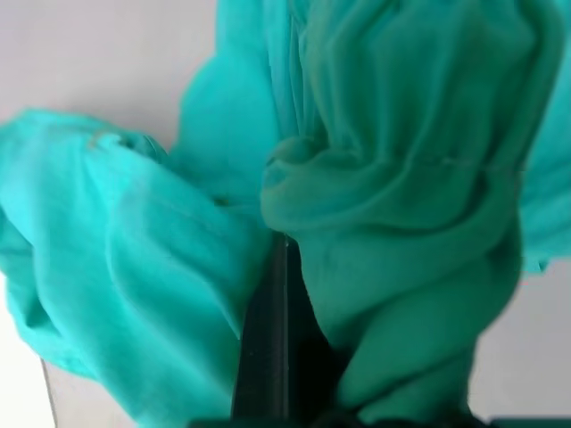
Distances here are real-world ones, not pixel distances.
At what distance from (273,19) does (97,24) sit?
0.478 feet

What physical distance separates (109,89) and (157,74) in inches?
1.18

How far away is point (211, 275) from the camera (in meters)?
0.080

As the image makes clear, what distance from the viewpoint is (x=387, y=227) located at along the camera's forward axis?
6.1 cm

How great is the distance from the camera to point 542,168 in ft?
0.359

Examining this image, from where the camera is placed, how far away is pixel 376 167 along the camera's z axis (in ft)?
0.203

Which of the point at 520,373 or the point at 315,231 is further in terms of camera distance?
the point at 520,373

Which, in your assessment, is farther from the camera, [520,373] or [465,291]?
[520,373]

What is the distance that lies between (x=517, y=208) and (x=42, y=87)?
0.240 m

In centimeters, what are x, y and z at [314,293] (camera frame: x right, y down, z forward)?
(0.6, 1.4, 6.1)

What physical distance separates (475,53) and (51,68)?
223 millimetres

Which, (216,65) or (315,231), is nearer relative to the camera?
(315,231)

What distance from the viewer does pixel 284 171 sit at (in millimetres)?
68

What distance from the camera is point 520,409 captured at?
14.3 centimetres

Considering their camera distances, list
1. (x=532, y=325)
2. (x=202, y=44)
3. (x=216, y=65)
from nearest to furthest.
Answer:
1. (x=216, y=65)
2. (x=532, y=325)
3. (x=202, y=44)

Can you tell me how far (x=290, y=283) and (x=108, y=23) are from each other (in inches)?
8.03

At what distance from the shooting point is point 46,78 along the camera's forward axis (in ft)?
0.663

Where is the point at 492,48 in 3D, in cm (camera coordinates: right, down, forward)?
(4.5, -3.6, 7.4)

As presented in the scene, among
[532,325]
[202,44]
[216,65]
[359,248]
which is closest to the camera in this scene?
[359,248]

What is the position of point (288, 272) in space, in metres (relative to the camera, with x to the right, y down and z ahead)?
(0.001, 0.011, 0.067)

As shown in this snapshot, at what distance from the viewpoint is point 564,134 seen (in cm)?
10.9

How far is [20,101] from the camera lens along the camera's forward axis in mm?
205

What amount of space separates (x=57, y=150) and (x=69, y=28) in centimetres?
12.5
